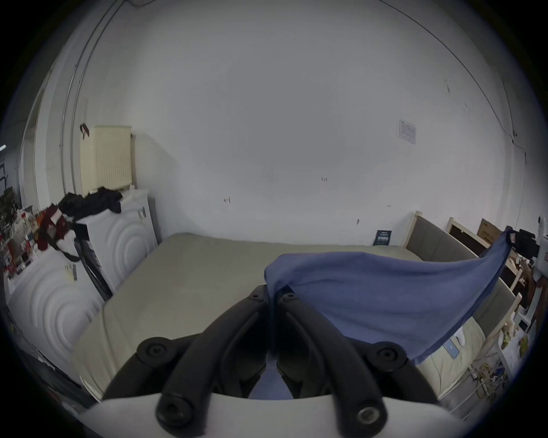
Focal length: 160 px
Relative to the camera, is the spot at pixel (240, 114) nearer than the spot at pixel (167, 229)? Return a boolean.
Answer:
True
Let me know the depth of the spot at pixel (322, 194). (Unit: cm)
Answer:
About 105.4 centimetres.
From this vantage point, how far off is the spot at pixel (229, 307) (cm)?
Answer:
About 58.8 centimetres.
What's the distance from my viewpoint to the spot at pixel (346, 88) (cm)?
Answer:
About 76.7 centimetres.
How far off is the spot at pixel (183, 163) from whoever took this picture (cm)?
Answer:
About 95.6 centimetres.
